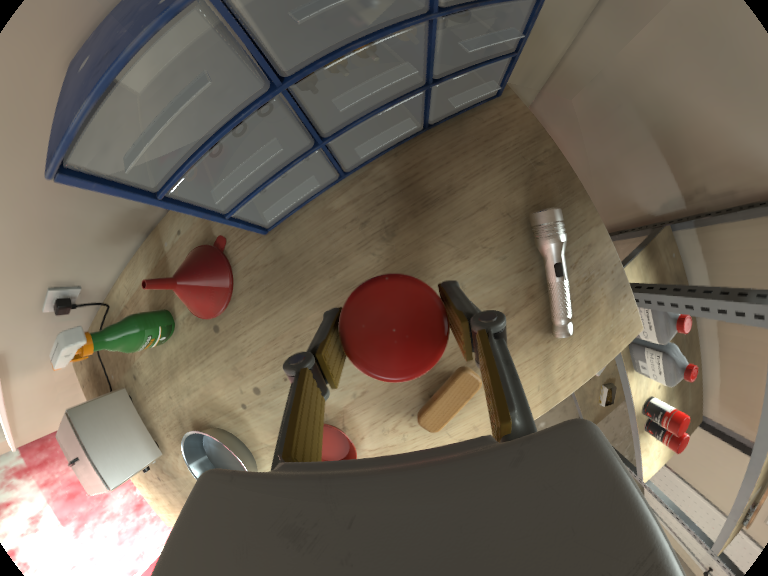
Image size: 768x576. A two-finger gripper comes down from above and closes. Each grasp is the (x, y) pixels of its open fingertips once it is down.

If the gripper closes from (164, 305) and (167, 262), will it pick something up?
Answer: Yes

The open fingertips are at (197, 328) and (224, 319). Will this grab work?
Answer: No

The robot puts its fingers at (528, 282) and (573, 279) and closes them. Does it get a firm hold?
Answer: Yes

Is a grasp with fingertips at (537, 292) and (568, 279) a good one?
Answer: Yes

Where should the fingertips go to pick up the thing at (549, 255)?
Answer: [[528, 273], [571, 273]]

